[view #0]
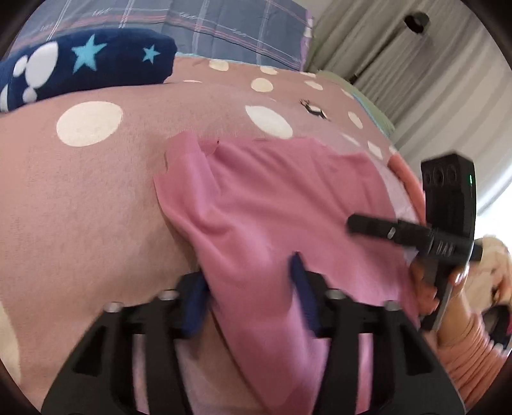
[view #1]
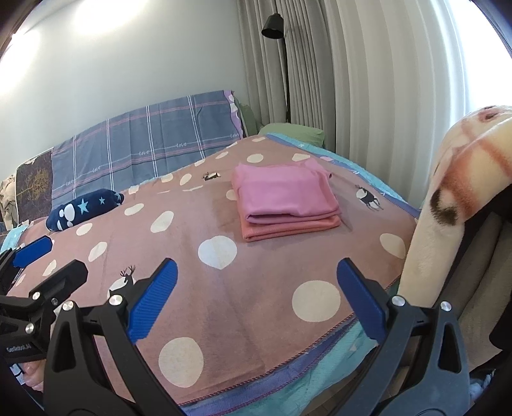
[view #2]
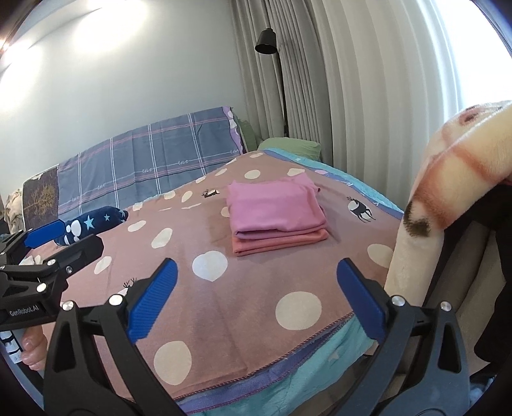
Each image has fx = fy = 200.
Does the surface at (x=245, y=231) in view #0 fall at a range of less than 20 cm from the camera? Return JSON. {"value": true}
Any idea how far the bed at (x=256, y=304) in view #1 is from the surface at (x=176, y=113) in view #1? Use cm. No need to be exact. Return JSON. {"value_cm": 130}
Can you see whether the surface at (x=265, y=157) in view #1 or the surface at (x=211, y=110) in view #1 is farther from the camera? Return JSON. {"value": "surface at (x=211, y=110) in view #1"}
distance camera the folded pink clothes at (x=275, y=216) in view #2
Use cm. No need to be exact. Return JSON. {"value_cm": 38}
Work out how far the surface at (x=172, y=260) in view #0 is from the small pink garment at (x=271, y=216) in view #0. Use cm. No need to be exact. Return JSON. {"value_cm": 7}
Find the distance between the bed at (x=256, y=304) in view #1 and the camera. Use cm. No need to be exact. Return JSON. {"value_cm": 24}
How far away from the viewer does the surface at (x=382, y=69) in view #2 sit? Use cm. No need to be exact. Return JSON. {"value_cm": 59}
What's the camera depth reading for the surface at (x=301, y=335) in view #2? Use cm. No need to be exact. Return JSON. {"value_cm": 21}
